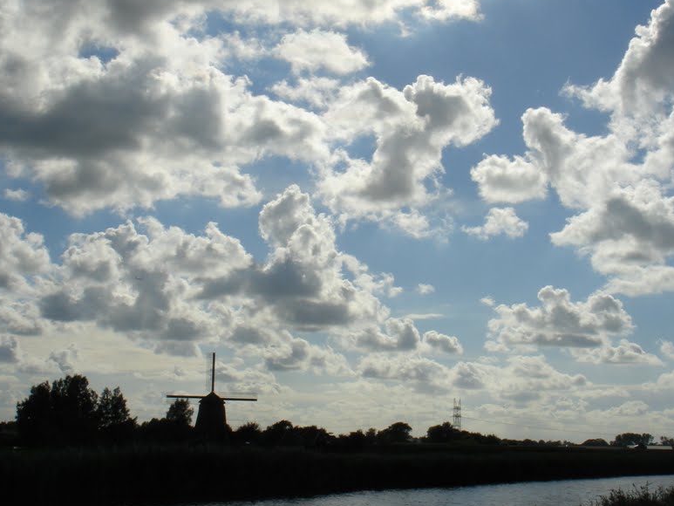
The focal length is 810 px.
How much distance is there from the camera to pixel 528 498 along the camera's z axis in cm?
5546

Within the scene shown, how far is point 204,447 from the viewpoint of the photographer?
52.9 metres

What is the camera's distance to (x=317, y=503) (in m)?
50.2

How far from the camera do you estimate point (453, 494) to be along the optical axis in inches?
2319

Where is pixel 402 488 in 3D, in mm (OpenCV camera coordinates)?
(5167, 18597, 64368)

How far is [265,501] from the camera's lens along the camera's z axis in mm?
51078

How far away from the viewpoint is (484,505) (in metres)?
49.7

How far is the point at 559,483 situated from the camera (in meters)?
73.4

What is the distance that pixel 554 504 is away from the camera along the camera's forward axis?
49.4 metres

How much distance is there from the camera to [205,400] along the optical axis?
78301 mm
